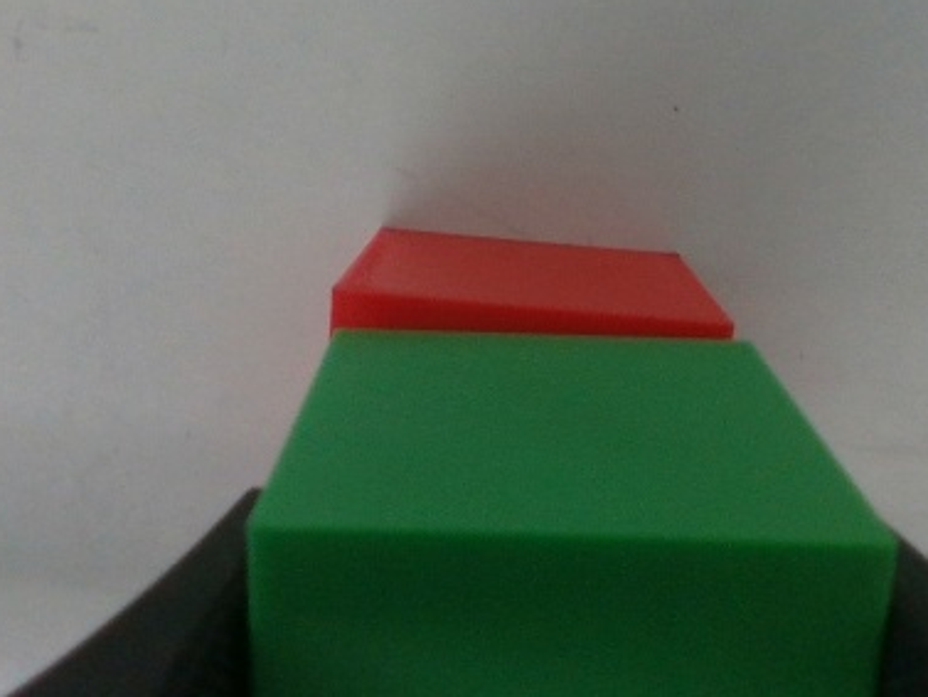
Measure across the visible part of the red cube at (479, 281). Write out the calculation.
Physical span ≈ 5.4 cm
Edge pixels: (341, 279), (705, 286)
Apparent span = sqrt((705 - 341)^2 + (286 - 279)^2) = 364 px
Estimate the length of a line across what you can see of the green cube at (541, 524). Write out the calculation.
Physical span ≈ 5.5 cm
Edge pixels: (249, 524), (880, 524)
Apparent span = 880 - 249 = 631 px
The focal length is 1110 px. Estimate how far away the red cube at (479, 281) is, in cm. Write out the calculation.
Depth = focal length * physical span / apparent span = 1110 * 5.4 / 364 = 16.5 cm
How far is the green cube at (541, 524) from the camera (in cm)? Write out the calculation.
Depth = focal length * physical span / apparent span = 1110 * 5.5 / 631 = 9.7 cm
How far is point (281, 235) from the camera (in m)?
0.18
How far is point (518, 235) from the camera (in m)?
0.18
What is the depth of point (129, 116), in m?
0.18
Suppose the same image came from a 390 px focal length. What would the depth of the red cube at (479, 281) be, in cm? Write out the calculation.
Depth = focal length * physical span / apparent span = 390 * 5.4 / 364 = 5.8 cm
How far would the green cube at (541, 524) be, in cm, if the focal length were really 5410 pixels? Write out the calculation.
Depth = focal length * physical span / apparent span = 5410 * 5.5 / 631 = 47.2 cm
